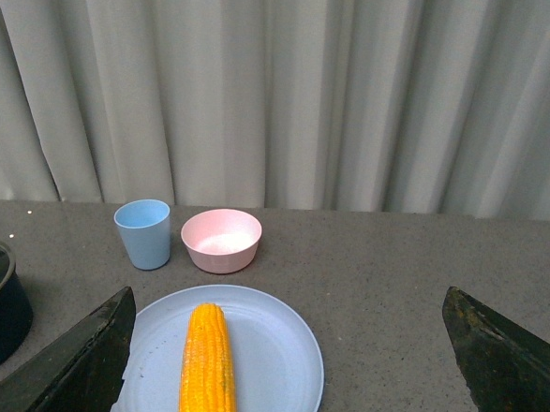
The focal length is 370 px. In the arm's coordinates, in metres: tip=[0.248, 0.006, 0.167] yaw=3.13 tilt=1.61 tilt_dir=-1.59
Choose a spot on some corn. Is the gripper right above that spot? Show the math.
Corn: pixel (207, 389)
Where the gripper would land: below the picture
Error right in the picture ≈ -0.052 m
Error up in the picture ≈ 0.137 m
Picture right, in the arm's axes = (cos(yaw), sin(yaw)) = (cos(3.13), sin(3.13)) = (-1.000, 0.012)
Picture up, in the arm's axes = (-sin(yaw), cos(yaw)) = (-0.012, -1.000)
Move = error right * picture right + error up * picture up = -0.052 * (-1.000, 0.012) + 0.137 * (-0.012, -1.000) = (0.050, -0.138) m
Goal = tip + move = (0.248, 0.006) + (0.050, -0.138) = (0.298, -0.132) m
Distance to move = sqrt(0.050^2 + (-0.138)^2) = 0.147 m
Lined up (within 0.02 m)? 0.147 >= 0.02, so no
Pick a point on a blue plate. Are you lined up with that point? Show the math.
Blue plate: pixel (278, 361)
Where the gripper would land: below the picture
Error right in the picture ≈ 0.016 m
Error up in the picture ≈ 0.203 m
Picture right, in the arm's axes = (cos(yaw), sin(yaw)) = (cos(3.13), sin(3.13)) = (-1.000, 0.012)
Picture up, in the arm's axes = (-sin(yaw), cos(yaw)) = (-0.012, -1.000)
Move = error right * picture right + error up * picture up = 0.016 * (-1.000, 0.012) + 0.203 * (-0.012, -1.000) = (-0.018, -0.203) m
Goal = tip + move = (0.248, 0.006) + (-0.018, -0.203) = (0.230, -0.197) m
Distance to move = sqrt((-0.018)^2 + (-0.203)^2) = 0.204 m
Lined up (within 0.02 m)? 0.204 >= 0.02, so no
